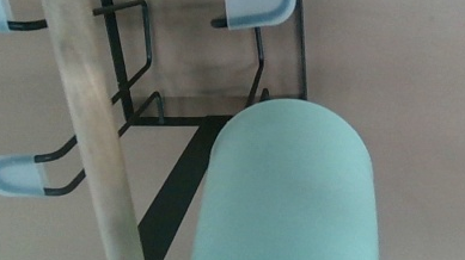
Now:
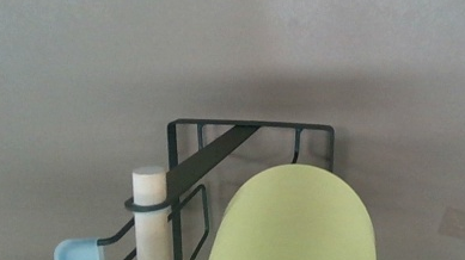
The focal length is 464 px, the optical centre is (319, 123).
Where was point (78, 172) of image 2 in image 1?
out of view
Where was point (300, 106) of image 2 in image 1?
out of view
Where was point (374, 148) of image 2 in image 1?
out of view
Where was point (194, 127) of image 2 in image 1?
out of view
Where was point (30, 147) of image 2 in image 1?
out of view
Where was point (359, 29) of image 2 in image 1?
out of view
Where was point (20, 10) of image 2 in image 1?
out of view
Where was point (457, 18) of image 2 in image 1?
out of view
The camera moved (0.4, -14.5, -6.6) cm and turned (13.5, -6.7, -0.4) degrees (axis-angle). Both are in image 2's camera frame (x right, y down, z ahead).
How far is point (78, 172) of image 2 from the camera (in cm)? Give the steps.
In image 1: out of view, so can't triangulate
Estimated depth ≈ 39.2 cm
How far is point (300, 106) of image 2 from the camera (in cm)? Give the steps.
In image 1: out of view, so can't triangulate
Estimated depth ≈ 35.6 cm
